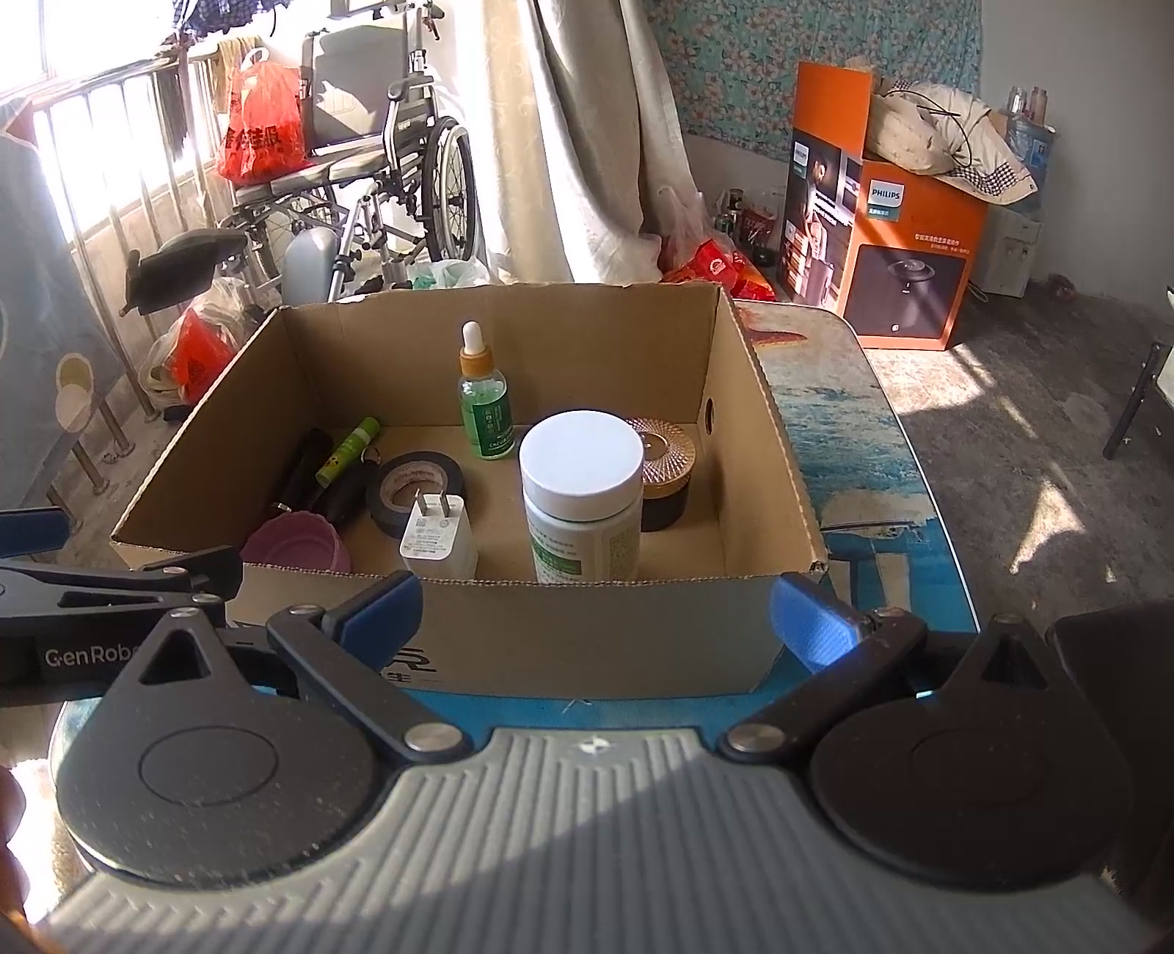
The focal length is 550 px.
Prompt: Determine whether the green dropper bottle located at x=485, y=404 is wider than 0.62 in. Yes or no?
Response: Yes.

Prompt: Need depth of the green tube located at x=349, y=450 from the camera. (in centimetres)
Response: Around 38.2 cm.

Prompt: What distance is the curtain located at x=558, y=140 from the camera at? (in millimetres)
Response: Roughly 1122 mm.

